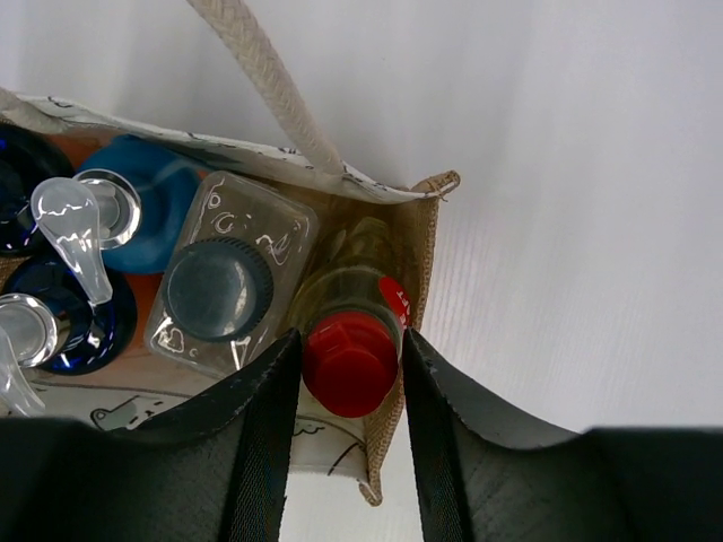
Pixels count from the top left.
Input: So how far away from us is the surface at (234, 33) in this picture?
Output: About 3.7 in.
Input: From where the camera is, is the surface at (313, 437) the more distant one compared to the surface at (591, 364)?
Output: nope
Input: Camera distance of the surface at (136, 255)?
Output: 6.8 in.
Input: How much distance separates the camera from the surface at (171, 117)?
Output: 12.0 in from the camera.
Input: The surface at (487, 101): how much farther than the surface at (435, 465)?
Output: By about 8.9 in.
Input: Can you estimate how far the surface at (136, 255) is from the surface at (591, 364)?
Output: I get 12.7 in.
